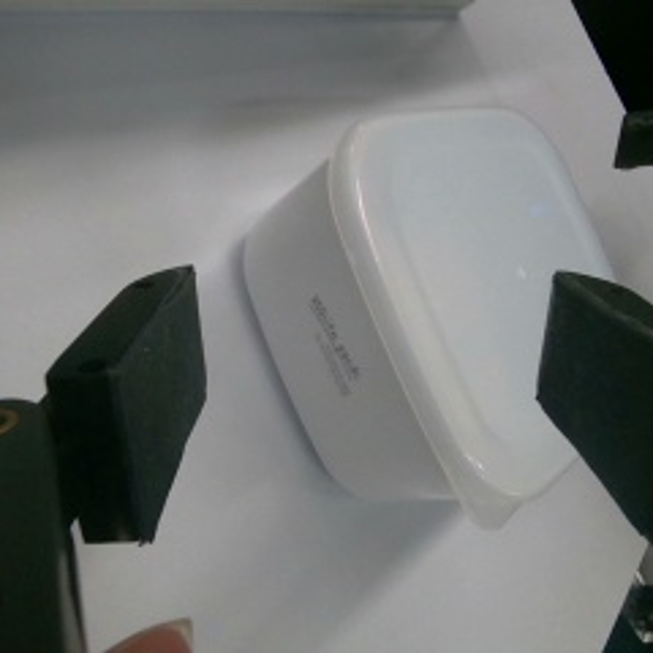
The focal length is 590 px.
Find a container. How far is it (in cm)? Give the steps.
Position in the image: (439, 297)
Endpoints: (359, 124), (524, 503)
Size in pixels = sqrt((524 - 359)^2 + (503 - 124)^2) = 413 px
Real size ≈ 10.7 cm
Depth = focal length * real size / size in pixels = 590 * 10.7 / 413 = 15.3 cm
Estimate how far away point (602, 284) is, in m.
0.099
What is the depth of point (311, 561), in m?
0.179
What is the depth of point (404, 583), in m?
0.199
